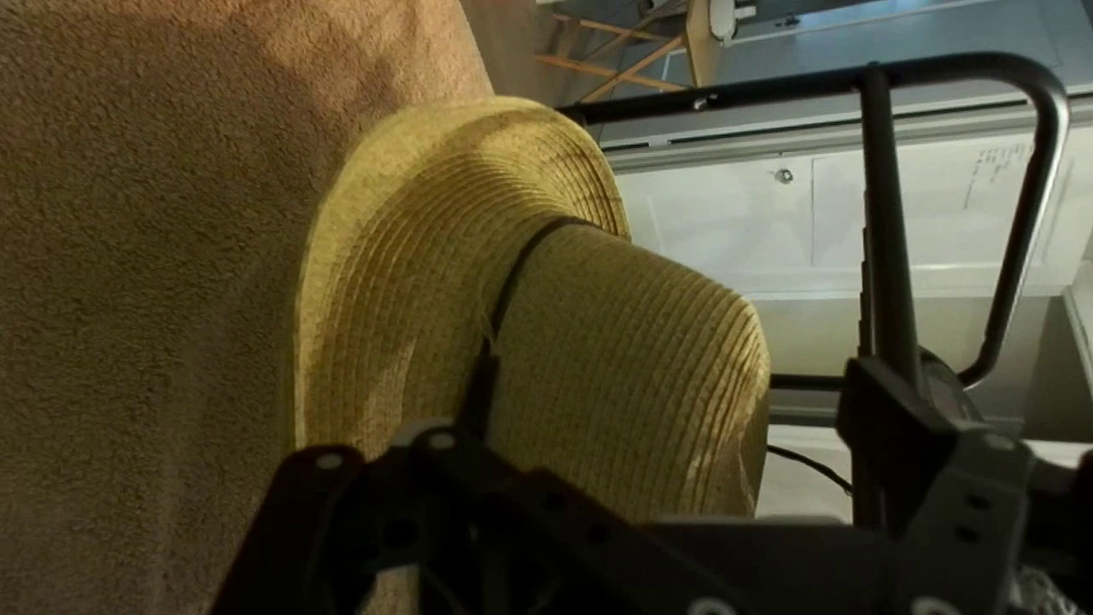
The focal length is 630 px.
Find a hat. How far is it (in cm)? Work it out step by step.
Pixel: (628, 407)
Endpoints: (307, 249), (766, 351)
Apparent size = √((766 − 307)² + (351 − 249)²) = 470 px
Real size ≈ 16.1 cm
Distance from the camera = focal length × real size / apparent size = 630 × 16.1 / 470 = 21.6 cm
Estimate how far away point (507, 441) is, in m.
0.221
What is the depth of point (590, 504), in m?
0.090
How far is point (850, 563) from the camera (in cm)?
8.7
